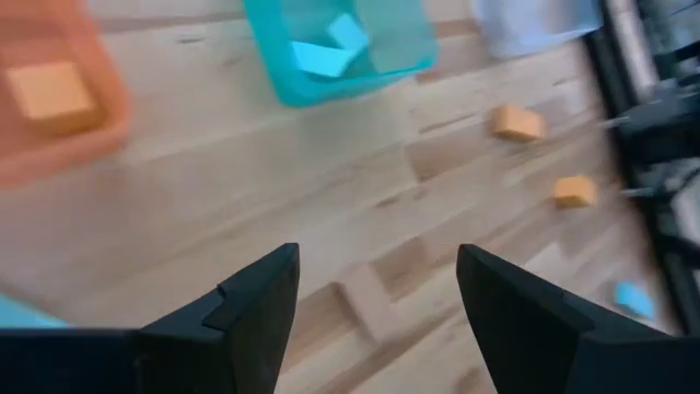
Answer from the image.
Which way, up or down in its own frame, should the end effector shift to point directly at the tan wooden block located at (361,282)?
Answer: down
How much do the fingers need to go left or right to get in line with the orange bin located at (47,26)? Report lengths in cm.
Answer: left: 20.1 centimeters
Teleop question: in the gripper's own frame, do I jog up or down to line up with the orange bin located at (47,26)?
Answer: up
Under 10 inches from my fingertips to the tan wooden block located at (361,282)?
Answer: yes
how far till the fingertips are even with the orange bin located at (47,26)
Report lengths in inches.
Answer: 5.8 inches
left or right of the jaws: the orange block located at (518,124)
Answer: right
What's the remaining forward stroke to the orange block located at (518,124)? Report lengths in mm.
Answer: 306 millimeters
